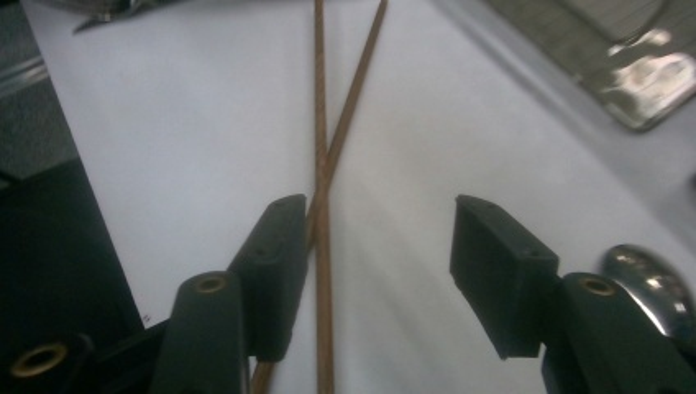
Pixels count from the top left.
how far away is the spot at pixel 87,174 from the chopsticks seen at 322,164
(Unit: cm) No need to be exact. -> 12 centimeters or so.
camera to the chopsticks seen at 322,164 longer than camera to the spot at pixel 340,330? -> Yes.
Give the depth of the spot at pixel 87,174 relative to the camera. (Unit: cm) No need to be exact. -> Roughly 18 centimeters.
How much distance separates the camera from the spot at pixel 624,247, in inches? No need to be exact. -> Looks like 6 inches.
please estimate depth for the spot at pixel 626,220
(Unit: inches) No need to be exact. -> Looks like 6 inches.
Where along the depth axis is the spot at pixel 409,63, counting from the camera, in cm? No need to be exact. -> 20 centimeters from the camera.
